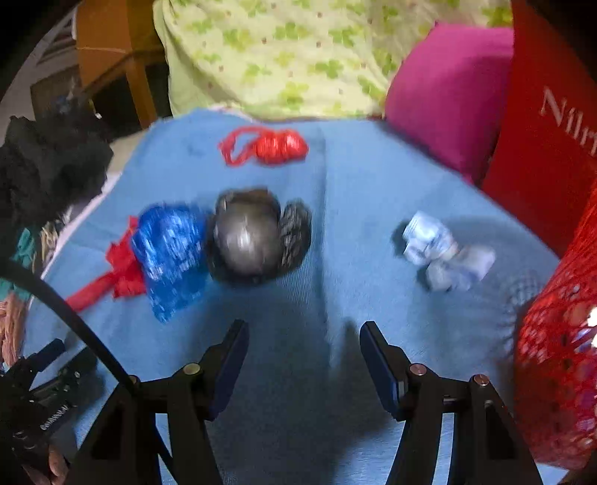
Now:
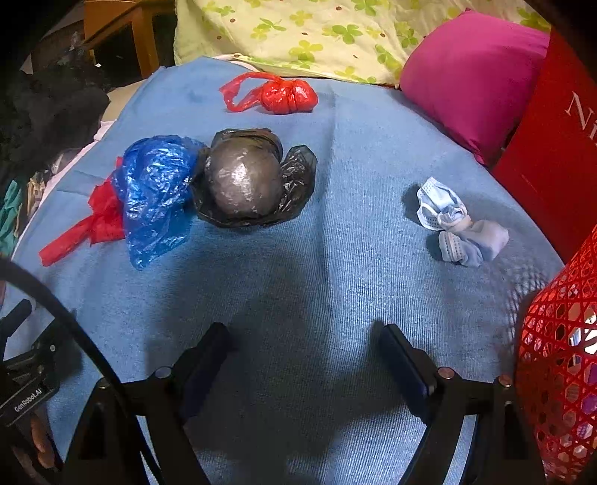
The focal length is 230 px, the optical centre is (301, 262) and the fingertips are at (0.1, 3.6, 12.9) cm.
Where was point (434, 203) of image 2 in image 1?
[421, 237]
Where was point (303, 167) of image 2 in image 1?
[300, 223]
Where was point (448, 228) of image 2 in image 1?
[436, 259]
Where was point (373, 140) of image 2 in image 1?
[363, 182]
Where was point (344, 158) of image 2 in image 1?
[337, 205]
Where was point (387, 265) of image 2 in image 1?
[380, 302]
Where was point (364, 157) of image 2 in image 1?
[355, 201]
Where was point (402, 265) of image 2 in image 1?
[394, 301]
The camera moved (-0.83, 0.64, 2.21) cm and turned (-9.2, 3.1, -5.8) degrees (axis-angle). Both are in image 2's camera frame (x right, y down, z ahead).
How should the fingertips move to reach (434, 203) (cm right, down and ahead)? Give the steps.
Match in image 1: (421, 237)
Lens distortion: too large to triangulate
Depth by eye ≈ 14.3 cm
Right of the camera ≈ 9.6 cm
Down from the camera ≈ -4.3 cm
From the fingertips = (right, down, depth) − fingertips = (9.6, -4.3, 14.3) − (0.1, 3.6, 12.9) = (9.5, -7.9, 1.4) cm
Between the fingers? no
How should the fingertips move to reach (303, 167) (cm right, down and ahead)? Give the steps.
Match in image 1: (300, 223)
Lens distortion: too large to triangulate
Depth by eye ≈ 14.4 cm
Right of the camera ≈ 0.1 cm
Down from the camera ≈ -6.3 cm
From the fingertips = (right, down, depth) − fingertips = (0.1, -6.3, 14.4) − (0.1, 3.6, 12.9) = (0.0, -9.9, 1.5) cm
Between the fingers? no
